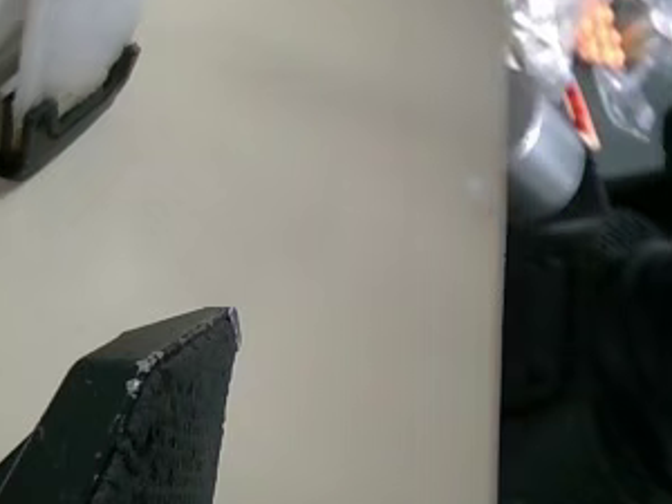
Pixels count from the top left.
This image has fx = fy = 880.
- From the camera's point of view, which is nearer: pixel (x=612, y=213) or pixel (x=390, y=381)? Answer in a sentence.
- When pixel (x=612, y=213) and pixel (x=390, y=381) are compared by distance to the camera, the closer is pixel (x=390, y=381).
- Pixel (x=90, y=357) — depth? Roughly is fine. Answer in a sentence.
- The distance from the camera to pixel (x=90, y=357) is 8 cm.
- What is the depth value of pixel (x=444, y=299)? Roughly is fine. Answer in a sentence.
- In this image, the depth of pixel (x=444, y=299) is roughly 17 cm.
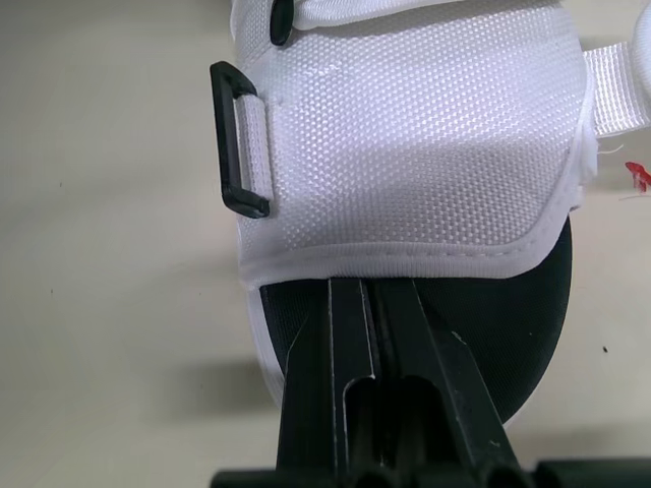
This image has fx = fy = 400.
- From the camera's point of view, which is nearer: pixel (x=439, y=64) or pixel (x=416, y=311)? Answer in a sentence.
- When pixel (x=439, y=64) and pixel (x=416, y=311) are compared by distance to the camera, the closer is pixel (x=416, y=311).
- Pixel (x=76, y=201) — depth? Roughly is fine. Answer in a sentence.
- The distance from the camera to pixel (x=76, y=201) is 13 cm.
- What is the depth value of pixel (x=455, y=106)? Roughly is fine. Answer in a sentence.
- In this image, the depth of pixel (x=455, y=106) is roughly 10 cm.
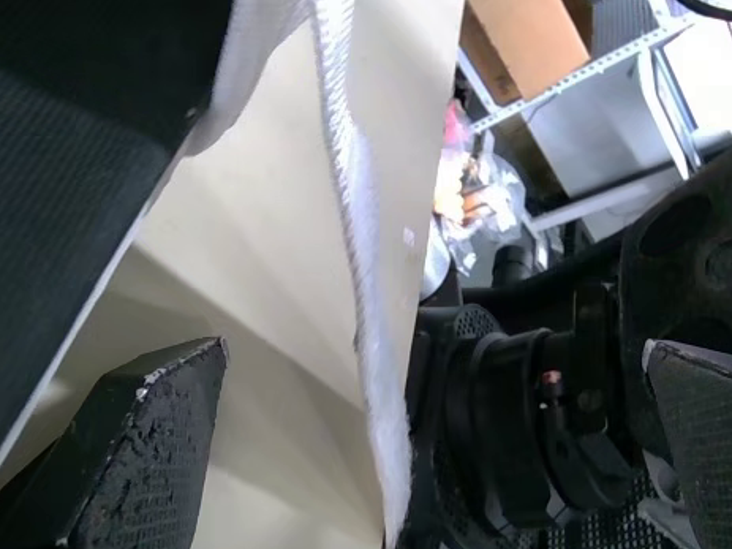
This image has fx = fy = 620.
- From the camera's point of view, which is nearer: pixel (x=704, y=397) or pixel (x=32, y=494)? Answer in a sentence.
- When pixel (x=704, y=397) and pixel (x=32, y=494) are compared by distance to the camera, the closer is pixel (x=32, y=494).
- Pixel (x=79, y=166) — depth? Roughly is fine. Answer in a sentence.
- The distance from the camera to pixel (x=79, y=166) is 7 cm.
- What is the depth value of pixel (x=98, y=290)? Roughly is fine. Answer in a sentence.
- In this image, the depth of pixel (x=98, y=290) is roughly 7 cm.
